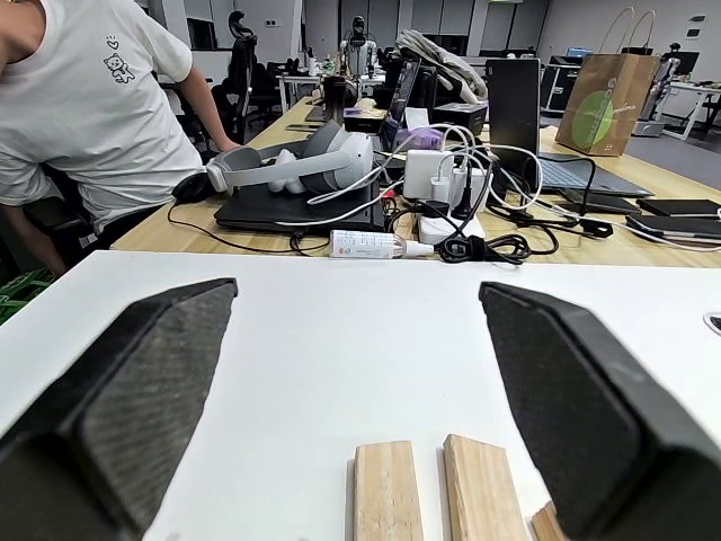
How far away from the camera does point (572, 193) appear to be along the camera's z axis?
2.305 ft

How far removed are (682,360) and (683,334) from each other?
4.8 centimetres

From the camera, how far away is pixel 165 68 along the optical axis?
34.59 inches

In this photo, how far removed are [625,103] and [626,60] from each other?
4.47 inches

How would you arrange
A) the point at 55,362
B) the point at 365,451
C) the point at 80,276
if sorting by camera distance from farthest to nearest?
1. the point at 80,276
2. the point at 55,362
3. the point at 365,451

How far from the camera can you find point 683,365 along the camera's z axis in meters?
0.312

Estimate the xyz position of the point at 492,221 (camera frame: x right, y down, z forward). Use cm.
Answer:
(23.9, -10.3, 60.8)

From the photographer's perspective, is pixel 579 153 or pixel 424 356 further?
pixel 579 153

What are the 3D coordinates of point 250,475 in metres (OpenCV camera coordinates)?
(-0.069, 0.126, 0.220)

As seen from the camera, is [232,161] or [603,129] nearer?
[232,161]

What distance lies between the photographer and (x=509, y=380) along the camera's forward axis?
81mm

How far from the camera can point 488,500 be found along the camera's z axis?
7.59 inches

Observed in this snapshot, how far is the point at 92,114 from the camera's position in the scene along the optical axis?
29.70 inches

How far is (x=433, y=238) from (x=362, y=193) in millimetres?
188

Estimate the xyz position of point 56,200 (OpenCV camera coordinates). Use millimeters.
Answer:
(-757, -198, 856)

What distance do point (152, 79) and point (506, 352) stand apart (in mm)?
1057

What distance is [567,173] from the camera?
0.828 m

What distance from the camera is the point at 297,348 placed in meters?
0.318

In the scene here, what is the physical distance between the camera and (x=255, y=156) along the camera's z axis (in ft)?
2.325

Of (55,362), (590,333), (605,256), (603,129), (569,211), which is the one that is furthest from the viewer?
(603,129)

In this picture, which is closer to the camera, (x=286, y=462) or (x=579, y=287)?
(x=286, y=462)

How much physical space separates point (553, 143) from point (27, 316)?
1.434 metres

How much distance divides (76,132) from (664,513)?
40.60 inches
